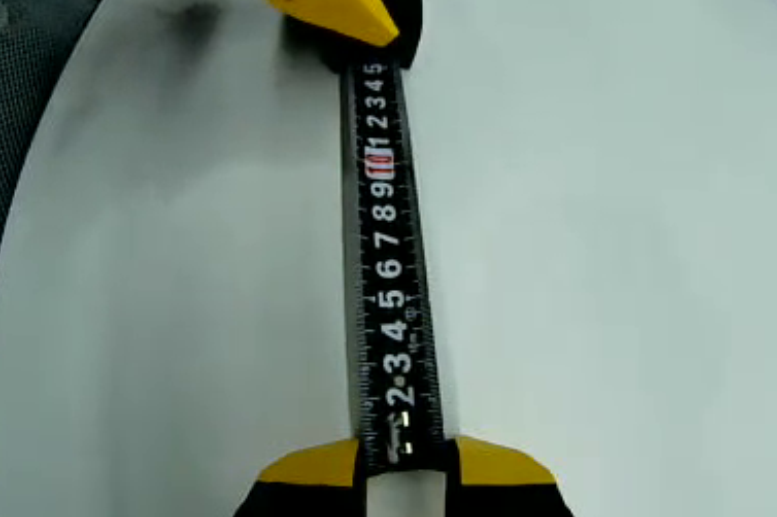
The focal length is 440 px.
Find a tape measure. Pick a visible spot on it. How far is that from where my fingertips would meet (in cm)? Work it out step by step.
Where the fingertips would meet: at (420, 422), depth ~ 12.5 cm
Tape measure: at (398, 404), depth ~ 11.3 cm
Forward = object depth - fingertip depth = 11.3 - 12.5 = -1.2 cm
Right of the fingertips ~ -0.6 cm
Down from the fingertips ~ -1.2 cm
Distance = sqrt(forward**2 + right**2 + down**2) = sqrt((-1.2)**2 + (-0.6)**2 + (-1.2)**2) = 1.8 cm
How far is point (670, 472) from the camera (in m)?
0.119
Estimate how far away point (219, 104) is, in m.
0.181
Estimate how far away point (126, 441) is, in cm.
12.1
